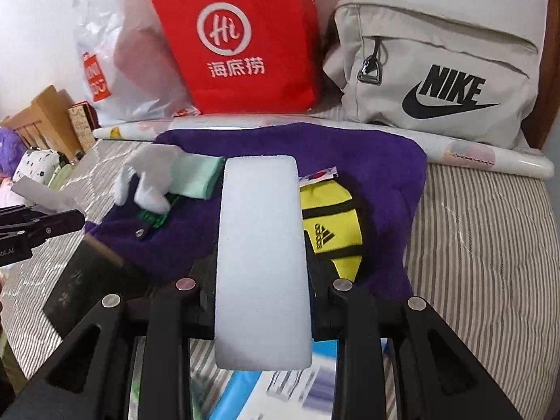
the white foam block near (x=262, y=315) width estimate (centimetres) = 3
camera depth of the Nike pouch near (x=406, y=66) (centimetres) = 25
